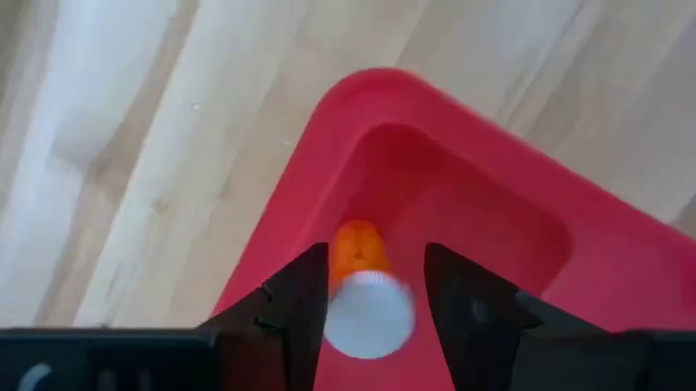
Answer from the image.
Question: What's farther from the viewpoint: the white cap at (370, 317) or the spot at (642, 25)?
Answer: the spot at (642, 25)

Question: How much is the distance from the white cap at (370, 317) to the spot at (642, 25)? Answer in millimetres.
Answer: approximately 152 millimetres

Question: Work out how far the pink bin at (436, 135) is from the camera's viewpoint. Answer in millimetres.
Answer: approximately 151 millimetres

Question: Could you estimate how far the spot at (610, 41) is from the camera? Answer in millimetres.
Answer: approximately 137 millimetres

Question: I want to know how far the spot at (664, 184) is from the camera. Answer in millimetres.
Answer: approximately 144 millimetres

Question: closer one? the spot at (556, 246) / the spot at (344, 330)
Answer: the spot at (344, 330)

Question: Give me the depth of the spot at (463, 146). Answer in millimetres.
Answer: approximately 150 millimetres

